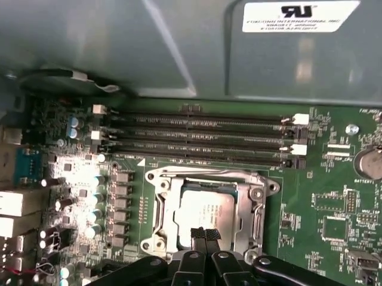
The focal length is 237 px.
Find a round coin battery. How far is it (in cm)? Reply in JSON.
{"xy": [367, 162], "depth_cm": 16.1}
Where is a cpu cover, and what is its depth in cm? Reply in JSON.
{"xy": [257, 205], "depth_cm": 17.2}
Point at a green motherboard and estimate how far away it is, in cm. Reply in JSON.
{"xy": [322, 203], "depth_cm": 17.0}
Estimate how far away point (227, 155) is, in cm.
18.0
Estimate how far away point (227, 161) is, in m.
0.179
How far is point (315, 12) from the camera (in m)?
0.067
